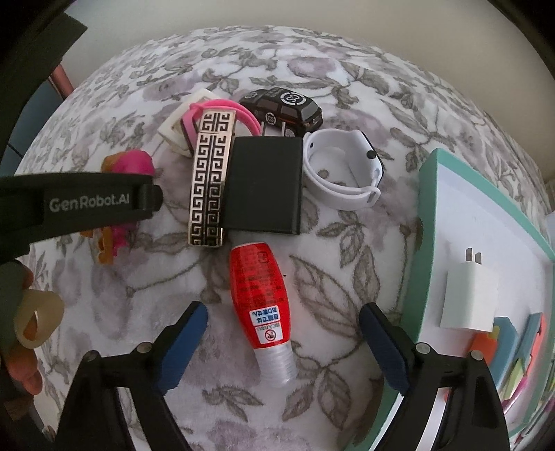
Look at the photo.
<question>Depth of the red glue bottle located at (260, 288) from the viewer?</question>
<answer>About 10.0 centimetres.</answer>
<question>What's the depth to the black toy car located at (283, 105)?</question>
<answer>About 13.1 centimetres from the camera.</answer>
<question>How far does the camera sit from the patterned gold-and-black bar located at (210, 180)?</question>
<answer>Around 10.7 centimetres.</answer>
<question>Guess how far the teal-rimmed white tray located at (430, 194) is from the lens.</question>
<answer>It's about 11.2 centimetres away.</answer>
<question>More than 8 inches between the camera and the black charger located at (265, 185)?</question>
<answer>No</answer>
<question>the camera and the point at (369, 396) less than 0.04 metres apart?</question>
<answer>No</answer>
